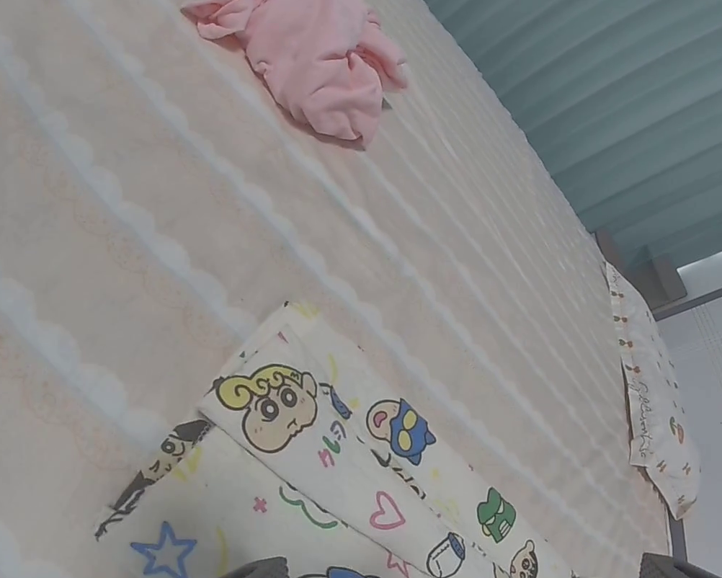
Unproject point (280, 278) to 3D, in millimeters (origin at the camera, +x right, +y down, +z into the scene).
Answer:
(-51, -7, 248)

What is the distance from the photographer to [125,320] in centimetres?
17.5

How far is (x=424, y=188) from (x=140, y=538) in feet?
1.36

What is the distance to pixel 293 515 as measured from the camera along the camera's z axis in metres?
0.16

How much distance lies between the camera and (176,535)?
0.421 ft

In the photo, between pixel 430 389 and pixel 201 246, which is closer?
pixel 201 246

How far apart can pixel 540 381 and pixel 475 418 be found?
0.548 feet

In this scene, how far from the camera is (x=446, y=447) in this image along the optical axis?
0.828 ft

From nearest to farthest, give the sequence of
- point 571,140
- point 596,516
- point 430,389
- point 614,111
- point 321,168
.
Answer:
point 430,389 → point 321,168 → point 596,516 → point 614,111 → point 571,140

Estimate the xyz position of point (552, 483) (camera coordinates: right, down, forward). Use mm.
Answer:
(208, 212, 339)

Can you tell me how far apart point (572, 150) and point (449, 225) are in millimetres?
1286

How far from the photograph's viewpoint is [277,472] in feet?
0.54

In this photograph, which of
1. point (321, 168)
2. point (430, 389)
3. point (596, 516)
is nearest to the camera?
point (430, 389)

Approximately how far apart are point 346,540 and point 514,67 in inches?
62.85

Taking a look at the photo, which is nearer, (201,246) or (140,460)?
(140,460)

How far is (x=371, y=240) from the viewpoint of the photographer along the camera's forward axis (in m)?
0.33

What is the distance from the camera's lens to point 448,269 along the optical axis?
39.0 centimetres

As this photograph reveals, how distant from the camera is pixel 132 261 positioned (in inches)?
7.55

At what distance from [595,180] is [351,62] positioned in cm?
146.0

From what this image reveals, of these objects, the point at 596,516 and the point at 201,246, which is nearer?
the point at 201,246

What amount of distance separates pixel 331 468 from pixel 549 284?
0.57m

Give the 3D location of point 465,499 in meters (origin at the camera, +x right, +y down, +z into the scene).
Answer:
(0.074, 0.158, 0.244)

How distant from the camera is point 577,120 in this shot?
1296mm
